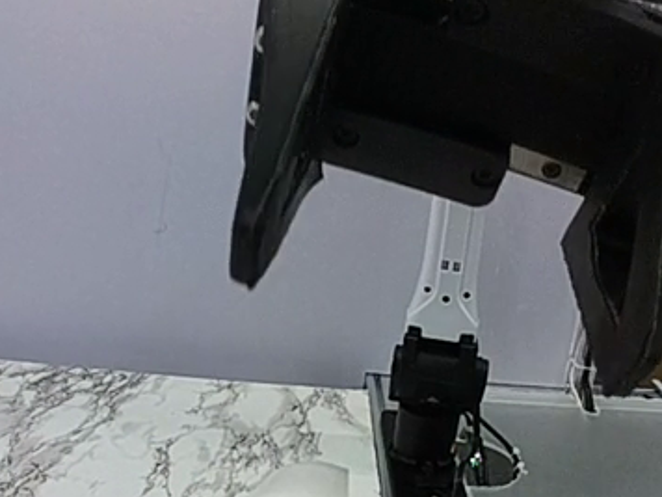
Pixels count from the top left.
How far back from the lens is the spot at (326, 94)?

14.7 cm.

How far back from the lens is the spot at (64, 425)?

60.8 cm.

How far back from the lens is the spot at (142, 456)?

56.8 cm.

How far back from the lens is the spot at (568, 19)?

13.6 cm.

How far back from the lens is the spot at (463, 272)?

51.9 cm.

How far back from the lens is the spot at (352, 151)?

17.3 cm.

